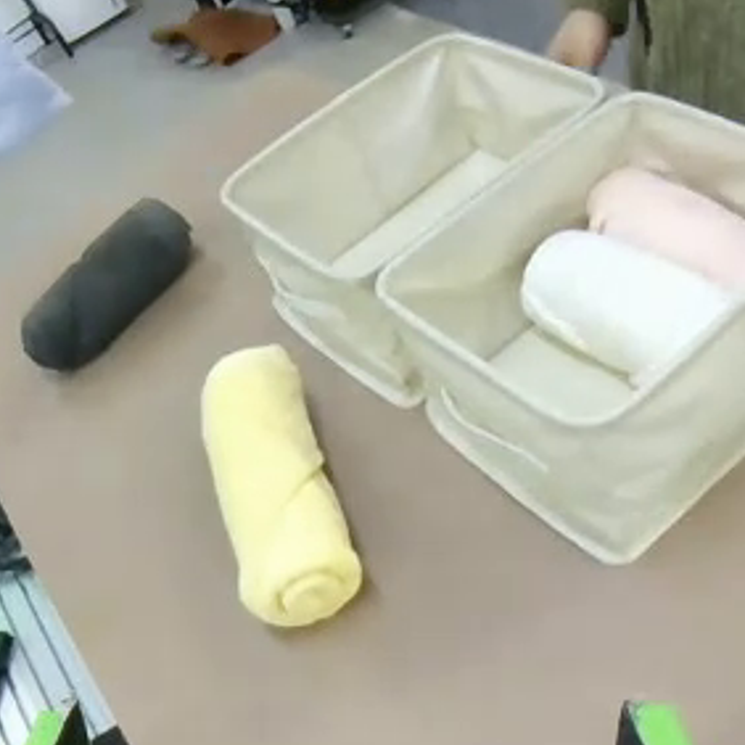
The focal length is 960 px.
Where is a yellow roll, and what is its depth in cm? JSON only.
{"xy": [299, 571], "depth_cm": 62.6}
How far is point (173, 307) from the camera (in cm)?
96.4
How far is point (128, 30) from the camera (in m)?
3.75
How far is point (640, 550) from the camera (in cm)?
61.2
